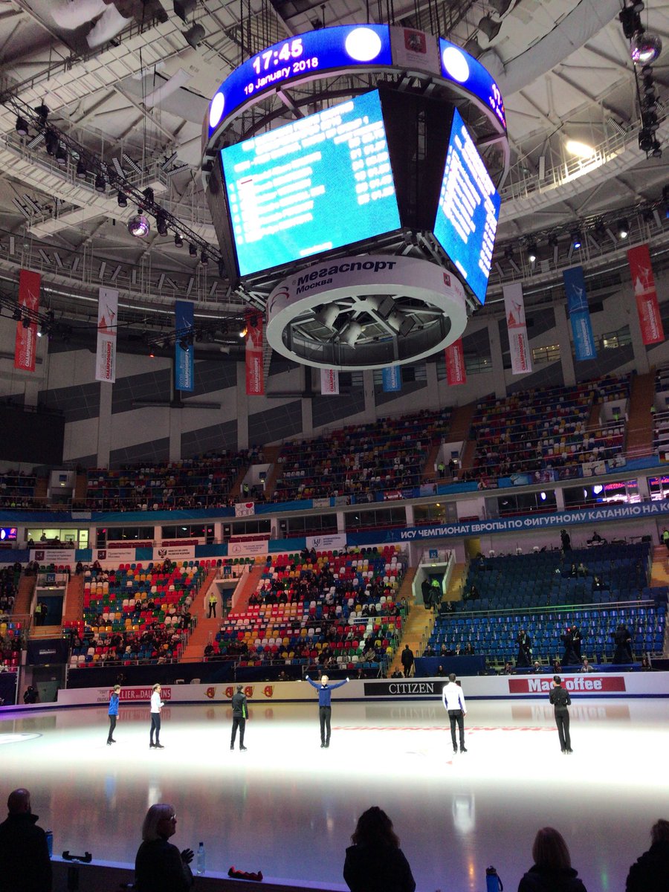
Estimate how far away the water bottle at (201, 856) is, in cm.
603.9
